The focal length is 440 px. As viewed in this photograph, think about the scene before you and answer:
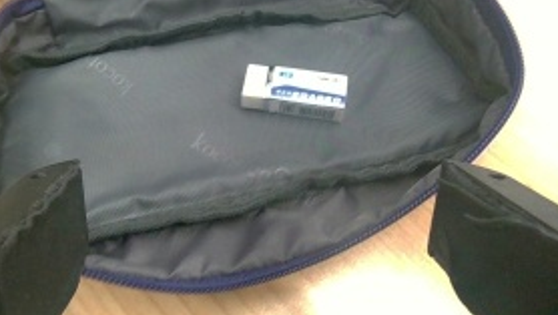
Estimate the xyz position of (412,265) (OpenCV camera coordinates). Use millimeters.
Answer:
(51, 42, 177)

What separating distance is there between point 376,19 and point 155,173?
0.133 meters

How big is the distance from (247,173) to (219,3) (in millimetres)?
95

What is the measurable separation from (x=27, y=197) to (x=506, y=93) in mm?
157

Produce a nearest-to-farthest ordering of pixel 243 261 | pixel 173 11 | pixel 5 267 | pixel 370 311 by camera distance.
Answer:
pixel 5 267
pixel 243 261
pixel 370 311
pixel 173 11

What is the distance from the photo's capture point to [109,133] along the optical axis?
0.579ft

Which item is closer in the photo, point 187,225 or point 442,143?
point 187,225

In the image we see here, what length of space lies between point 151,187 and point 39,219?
0.315ft

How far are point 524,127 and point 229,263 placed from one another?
153mm

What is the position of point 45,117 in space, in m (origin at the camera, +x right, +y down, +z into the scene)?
(-0.100, -0.017, 0.174)

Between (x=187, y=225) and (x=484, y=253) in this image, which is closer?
(x=484, y=253)

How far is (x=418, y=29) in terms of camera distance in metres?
0.221

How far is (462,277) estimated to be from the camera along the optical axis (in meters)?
0.091

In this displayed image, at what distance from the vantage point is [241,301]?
6.39 inches

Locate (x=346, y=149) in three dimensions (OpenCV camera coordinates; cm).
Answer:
(2.6, -0.3, 18.1)

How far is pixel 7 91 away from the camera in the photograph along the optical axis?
0.587 feet

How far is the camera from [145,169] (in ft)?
0.560

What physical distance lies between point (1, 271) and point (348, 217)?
0.119 metres

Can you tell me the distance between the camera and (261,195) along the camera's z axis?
165 mm

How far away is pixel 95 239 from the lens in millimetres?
150

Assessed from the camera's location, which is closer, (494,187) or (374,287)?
(494,187)

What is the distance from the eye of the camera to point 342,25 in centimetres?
22.0

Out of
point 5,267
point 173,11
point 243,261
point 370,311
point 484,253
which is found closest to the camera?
point 5,267
